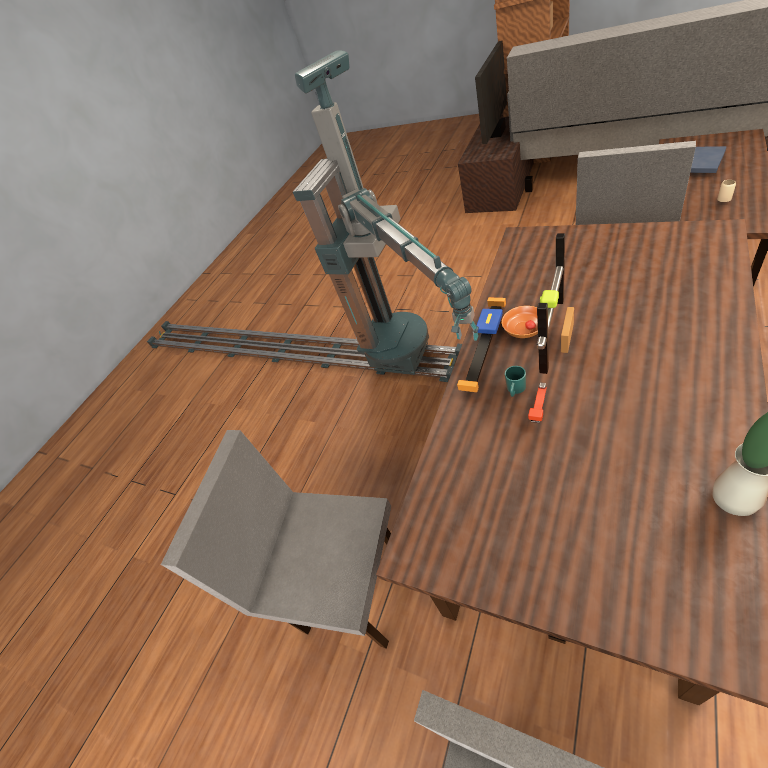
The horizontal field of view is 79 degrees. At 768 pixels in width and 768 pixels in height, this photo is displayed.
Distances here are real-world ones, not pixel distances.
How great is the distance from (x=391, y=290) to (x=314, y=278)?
2.703 feet

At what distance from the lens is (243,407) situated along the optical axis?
3239 mm

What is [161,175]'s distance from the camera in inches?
165.79

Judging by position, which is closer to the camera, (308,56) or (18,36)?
(18,36)

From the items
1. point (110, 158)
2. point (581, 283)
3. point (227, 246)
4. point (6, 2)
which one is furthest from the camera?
point (227, 246)

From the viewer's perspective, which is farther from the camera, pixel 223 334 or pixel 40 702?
pixel 223 334

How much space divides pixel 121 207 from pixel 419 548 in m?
3.953

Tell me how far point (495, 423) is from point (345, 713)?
1.336 meters

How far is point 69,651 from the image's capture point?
2379mm

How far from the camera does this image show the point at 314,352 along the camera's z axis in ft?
11.138

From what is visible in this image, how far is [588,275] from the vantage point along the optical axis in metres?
2.056

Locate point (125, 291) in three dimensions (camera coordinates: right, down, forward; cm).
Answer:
(-226.2, -80.9, 402.8)

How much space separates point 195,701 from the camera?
2.056 m

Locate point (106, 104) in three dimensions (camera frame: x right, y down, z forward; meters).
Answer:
(-2.236, -2.252, 3.709)

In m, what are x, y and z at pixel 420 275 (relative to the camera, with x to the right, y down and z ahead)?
(0.293, -0.871, 3.696)

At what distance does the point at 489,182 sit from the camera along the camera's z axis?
3.828 meters

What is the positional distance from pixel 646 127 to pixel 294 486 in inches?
139.47

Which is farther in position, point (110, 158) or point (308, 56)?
point (308, 56)

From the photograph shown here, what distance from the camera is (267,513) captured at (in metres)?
1.848

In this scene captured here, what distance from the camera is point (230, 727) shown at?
76.81 inches

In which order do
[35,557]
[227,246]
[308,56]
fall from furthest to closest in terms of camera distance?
[308,56], [227,246], [35,557]

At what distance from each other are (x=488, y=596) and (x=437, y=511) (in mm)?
303

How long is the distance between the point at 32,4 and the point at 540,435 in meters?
4.397
